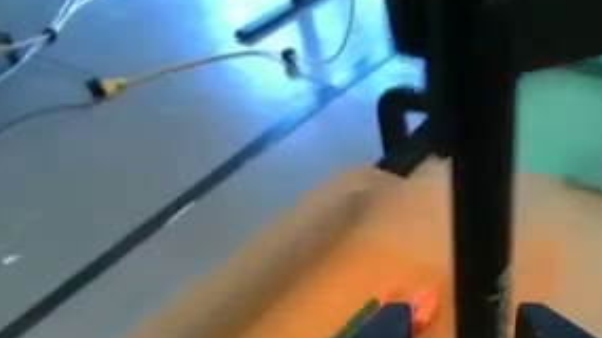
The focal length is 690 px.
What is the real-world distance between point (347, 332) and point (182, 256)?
1.631 metres

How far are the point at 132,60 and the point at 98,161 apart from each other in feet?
2.739

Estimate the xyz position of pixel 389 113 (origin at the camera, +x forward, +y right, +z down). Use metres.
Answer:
(0.671, 0.089, -0.054)

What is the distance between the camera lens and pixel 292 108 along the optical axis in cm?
265.9

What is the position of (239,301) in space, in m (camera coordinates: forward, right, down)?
(0.485, -0.041, 0.093)

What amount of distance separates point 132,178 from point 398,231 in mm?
2037

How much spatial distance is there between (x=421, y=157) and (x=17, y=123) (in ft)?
8.686

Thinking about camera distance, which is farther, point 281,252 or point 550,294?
point 281,252

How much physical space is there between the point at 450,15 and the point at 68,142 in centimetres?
280.5

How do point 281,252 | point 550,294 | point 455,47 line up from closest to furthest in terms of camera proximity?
point 455,47, point 550,294, point 281,252

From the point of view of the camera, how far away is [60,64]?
337.8cm

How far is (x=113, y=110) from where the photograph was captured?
2.905 meters

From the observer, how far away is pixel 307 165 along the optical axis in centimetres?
232.5

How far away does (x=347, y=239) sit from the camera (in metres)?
0.539

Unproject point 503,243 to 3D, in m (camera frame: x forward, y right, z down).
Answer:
(0.100, 0.031, 0.011)

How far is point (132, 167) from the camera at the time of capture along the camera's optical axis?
99.18 inches

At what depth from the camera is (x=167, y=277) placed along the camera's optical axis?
197.8cm

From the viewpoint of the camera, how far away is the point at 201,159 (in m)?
2.476

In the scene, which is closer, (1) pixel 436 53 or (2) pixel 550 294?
(1) pixel 436 53

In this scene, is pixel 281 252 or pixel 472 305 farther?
pixel 281 252

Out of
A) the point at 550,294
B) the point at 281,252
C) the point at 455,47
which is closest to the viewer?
the point at 455,47

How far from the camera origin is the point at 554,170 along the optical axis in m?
0.561

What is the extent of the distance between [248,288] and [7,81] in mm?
3136
